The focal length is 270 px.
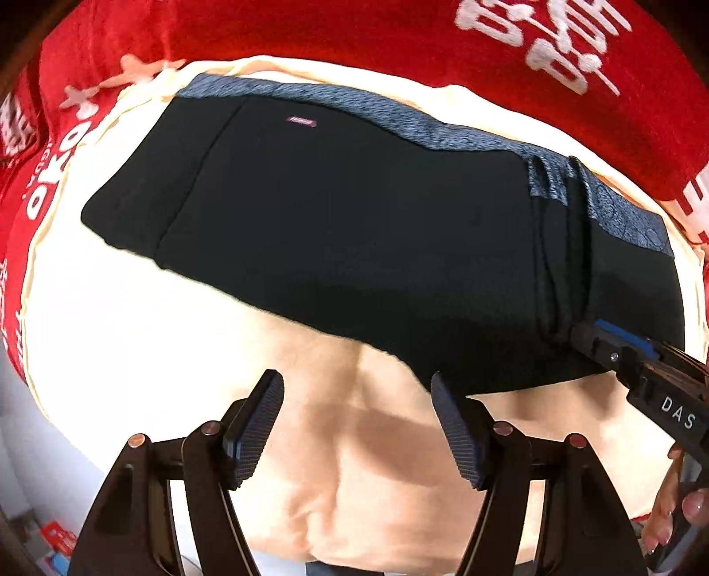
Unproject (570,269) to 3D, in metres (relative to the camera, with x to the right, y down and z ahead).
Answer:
(0.167, -0.024, 0.164)

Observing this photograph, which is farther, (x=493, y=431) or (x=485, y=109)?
(x=485, y=109)

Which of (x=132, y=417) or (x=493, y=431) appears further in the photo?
(x=132, y=417)

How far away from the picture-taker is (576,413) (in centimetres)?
15.3

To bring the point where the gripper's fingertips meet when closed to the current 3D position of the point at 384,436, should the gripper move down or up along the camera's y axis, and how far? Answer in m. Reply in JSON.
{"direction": "down", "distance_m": 0.048}

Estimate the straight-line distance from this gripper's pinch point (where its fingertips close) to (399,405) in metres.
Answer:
0.05

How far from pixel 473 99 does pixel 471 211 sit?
5.37 inches

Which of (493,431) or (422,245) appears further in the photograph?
(422,245)

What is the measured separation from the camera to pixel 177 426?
158 millimetres

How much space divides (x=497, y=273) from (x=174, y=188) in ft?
0.84

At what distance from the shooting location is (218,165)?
18.2cm

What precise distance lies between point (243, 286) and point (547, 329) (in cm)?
21.1

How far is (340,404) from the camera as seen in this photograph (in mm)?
159

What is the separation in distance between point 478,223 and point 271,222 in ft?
0.47

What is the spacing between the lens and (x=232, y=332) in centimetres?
17.1

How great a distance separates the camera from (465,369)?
6.31 inches

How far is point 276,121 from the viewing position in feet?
0.63

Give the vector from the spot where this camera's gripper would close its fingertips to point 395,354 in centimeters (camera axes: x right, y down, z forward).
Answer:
(2.5, -0.2, 3.4)

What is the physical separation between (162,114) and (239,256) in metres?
0.22

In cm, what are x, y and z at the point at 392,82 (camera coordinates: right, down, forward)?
(3.7, -21.3, 20.3)

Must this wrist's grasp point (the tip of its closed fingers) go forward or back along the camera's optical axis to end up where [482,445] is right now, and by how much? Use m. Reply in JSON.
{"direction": "back", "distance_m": 0.061}

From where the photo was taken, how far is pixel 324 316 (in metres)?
0.17

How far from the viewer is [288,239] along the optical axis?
0.17 m

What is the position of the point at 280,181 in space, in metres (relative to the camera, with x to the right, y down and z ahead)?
(-0.053, -0.085, 0.179)

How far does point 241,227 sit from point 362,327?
107 millimetres
